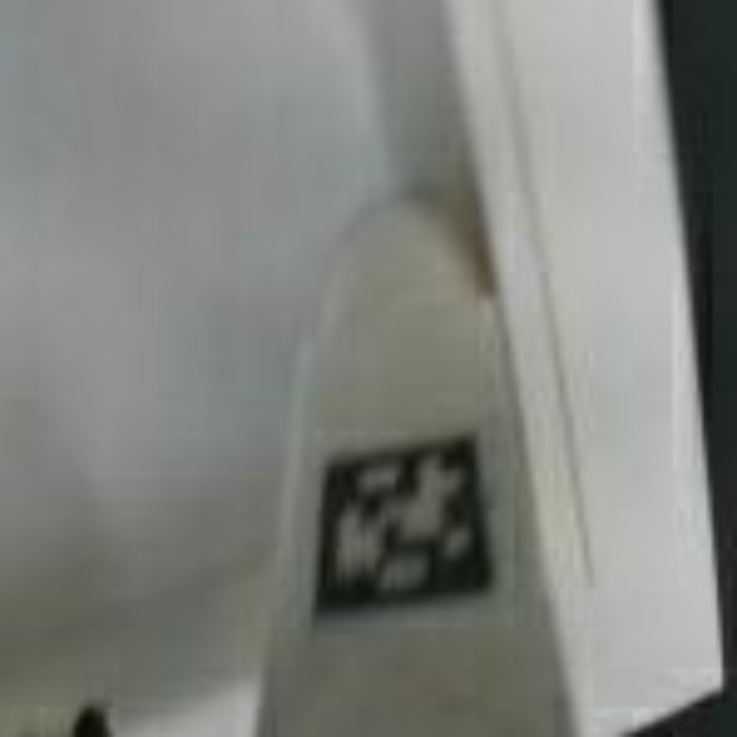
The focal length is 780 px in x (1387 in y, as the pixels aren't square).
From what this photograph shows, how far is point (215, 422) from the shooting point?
15.7 cm

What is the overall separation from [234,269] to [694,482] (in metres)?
0.086

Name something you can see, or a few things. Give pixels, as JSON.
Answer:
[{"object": "tagged leg", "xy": [403, 521]}]

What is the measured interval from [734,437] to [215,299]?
10.8 centimetres

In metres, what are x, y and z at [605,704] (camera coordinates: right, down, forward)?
(0.044, 0.035, 0.143)

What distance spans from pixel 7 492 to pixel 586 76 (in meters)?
0.120

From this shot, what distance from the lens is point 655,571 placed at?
13.6 cm

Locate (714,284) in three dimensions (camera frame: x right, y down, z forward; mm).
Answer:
(69, -9, 153)

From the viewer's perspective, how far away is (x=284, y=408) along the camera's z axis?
15.6cm

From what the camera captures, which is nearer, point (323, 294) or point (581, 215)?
point (581, 215)

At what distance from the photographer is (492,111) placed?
11.7cm

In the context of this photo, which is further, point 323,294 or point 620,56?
point 323,294

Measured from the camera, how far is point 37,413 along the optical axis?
0.156m

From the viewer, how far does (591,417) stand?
5.08 inches

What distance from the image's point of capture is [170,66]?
141mm

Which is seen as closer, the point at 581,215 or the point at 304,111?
the point at 581,215

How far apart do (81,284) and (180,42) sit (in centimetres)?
3.3

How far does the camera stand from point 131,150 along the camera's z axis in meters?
0.144
